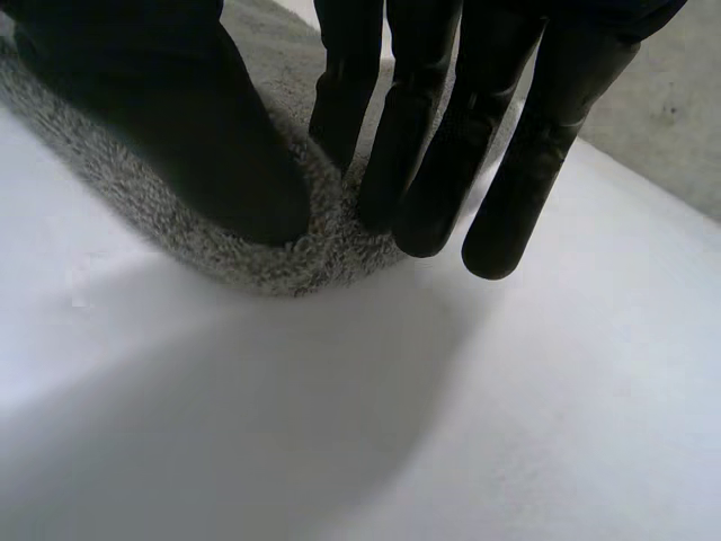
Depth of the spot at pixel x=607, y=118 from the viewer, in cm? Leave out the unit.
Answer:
55.8
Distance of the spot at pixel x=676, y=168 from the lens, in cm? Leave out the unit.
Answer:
53.1
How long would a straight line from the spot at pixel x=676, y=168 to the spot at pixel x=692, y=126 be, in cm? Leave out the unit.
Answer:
4.9
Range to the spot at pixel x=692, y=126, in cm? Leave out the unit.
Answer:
51.1
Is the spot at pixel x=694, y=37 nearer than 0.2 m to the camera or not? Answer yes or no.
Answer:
no
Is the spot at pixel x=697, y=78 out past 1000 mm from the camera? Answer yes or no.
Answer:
no
